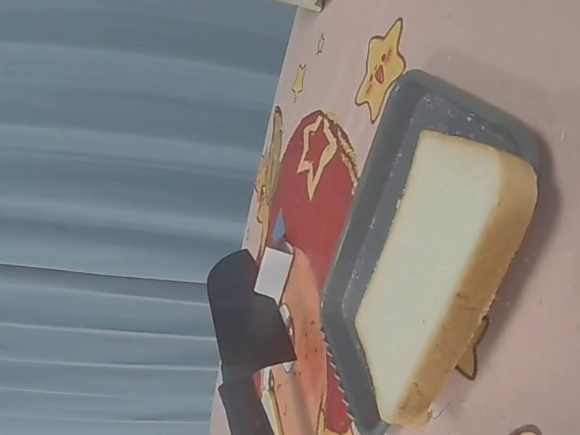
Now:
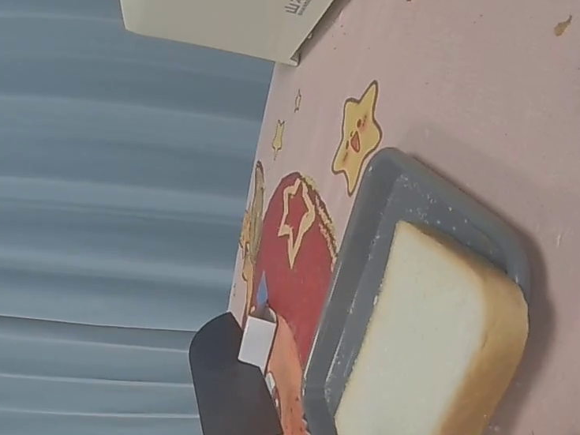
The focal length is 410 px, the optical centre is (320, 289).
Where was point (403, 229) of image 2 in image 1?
[426, 137]
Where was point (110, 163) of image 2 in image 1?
[124, 112]
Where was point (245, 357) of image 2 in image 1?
[260, 289]
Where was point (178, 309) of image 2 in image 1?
[186, 260]
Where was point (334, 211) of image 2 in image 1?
[356, 139]
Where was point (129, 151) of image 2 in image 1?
[143, 100]
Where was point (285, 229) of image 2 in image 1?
[304, 165]
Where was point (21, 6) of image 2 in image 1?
out of view
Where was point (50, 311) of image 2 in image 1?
[61, 260]
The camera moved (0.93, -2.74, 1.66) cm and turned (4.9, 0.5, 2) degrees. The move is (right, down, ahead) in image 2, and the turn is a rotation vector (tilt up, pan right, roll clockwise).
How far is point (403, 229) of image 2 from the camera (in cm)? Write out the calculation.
Match in image 1: (426, 137)
Lens distortion: too large to triangulate
Depth ≈ 14.1 cm
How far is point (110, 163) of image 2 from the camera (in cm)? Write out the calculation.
Match in image 1: (124, 112)
Lens distortion: too large to triangulate
Depth ≈ 83.6 cm
